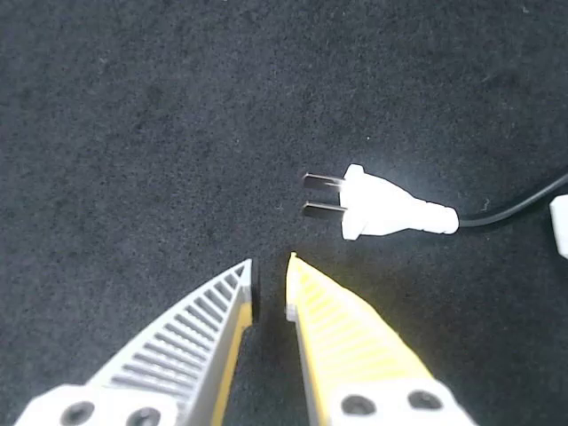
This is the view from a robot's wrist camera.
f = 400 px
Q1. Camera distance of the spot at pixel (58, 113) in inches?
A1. 5.9in.

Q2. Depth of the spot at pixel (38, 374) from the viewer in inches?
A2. 5.5in.

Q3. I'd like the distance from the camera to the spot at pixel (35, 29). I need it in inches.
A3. 6.1in.

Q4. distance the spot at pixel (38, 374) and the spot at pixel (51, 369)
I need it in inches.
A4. 0.2in.

